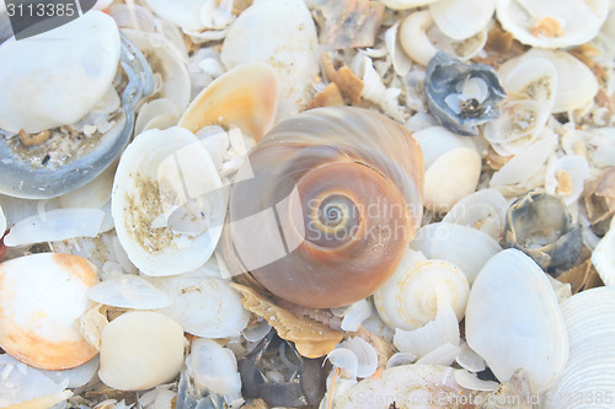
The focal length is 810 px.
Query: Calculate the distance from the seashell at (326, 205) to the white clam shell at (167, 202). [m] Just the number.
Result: 0.036
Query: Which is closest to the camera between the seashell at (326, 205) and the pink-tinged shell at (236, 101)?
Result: seashell
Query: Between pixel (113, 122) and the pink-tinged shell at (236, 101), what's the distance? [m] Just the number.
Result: 0.026
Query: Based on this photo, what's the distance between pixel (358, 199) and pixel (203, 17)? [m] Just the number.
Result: 0.058
